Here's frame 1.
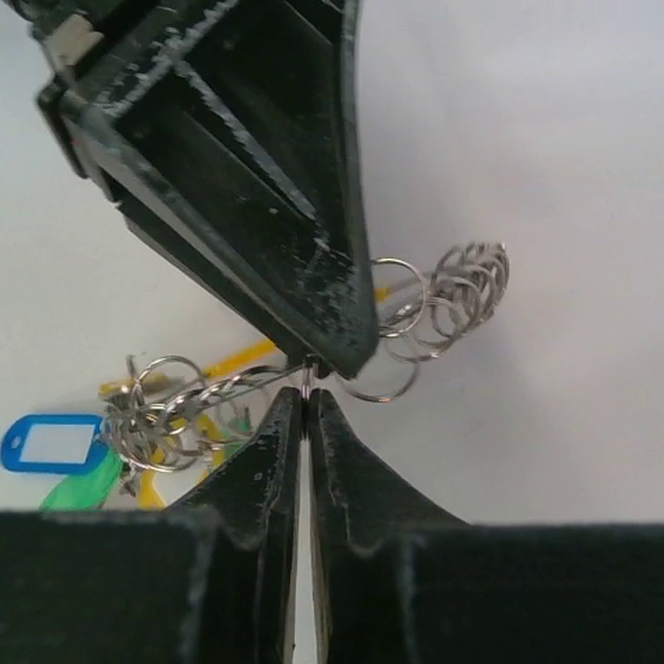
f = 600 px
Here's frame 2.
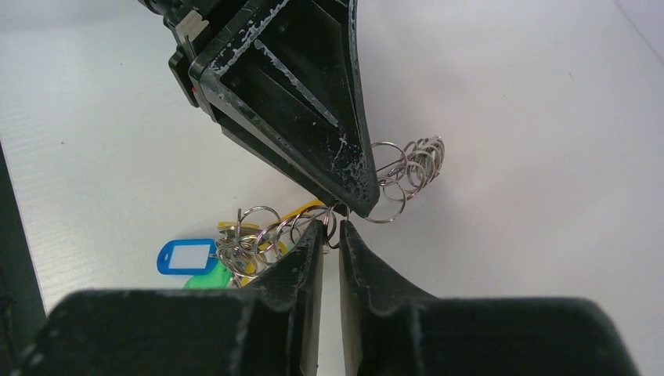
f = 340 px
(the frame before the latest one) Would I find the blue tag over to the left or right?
left
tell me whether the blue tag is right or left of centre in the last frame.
left
